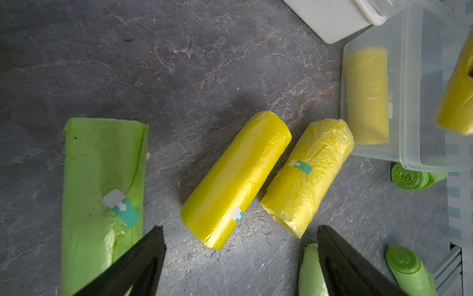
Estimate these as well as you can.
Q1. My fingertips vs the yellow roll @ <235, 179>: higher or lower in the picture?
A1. The fingertips are lower in the picture.

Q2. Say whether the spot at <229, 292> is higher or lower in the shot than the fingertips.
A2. In the shot, the spot at <229, 292> appears lower than the fingertips.

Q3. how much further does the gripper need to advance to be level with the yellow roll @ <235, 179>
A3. About 6 centimeters along the axis.

